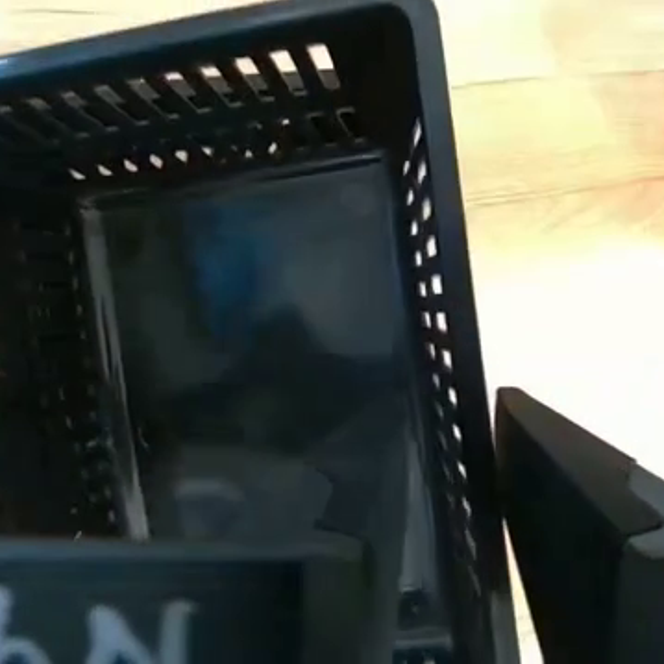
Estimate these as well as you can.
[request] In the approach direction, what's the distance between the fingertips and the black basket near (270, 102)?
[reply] 5.3 centimeters
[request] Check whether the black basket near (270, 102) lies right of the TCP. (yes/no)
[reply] no
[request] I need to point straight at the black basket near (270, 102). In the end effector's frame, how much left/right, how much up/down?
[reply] 3.9 centimeters left; 5.7 centimeters up
